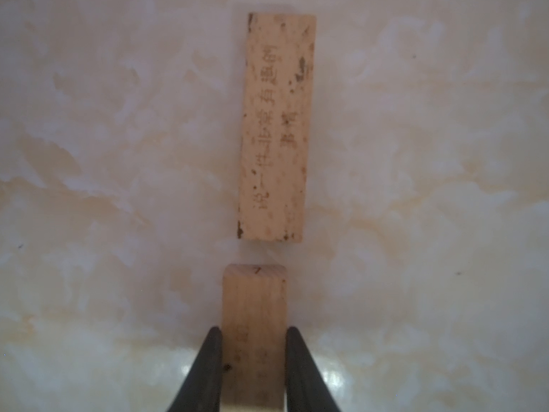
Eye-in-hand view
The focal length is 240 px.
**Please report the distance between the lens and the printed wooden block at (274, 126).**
84 millimeters

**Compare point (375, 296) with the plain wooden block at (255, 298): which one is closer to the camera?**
the plain wooden block at (255, 298)

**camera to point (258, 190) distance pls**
85 millimeters

